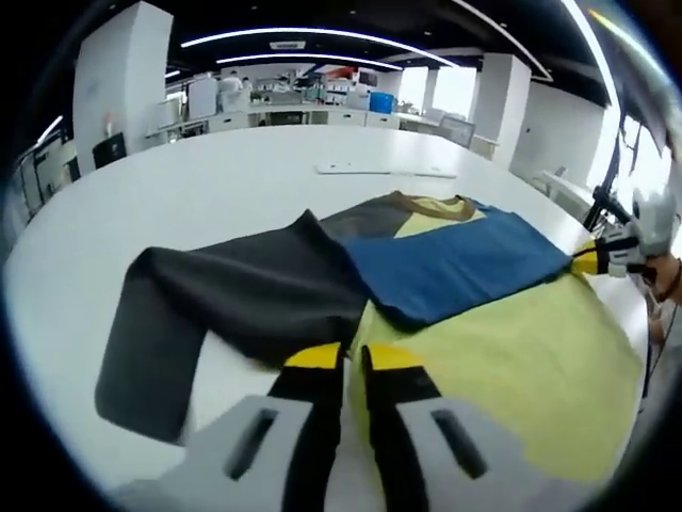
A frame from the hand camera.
Euclidean the dark sleeve seen at (213, 308)–the shirt seen at (427, 288)	15.2 cm
depth to the white table seen at (213, 192)	27.2 cm
the surface at (521, 320) camera distance	14.6 cm
the shirt seen at (427, 288) depth estimate	16.3 cm
far object the surface at (376, 63) vs the dark sleeve seen at (213, 308)	The surface at (376, 63)
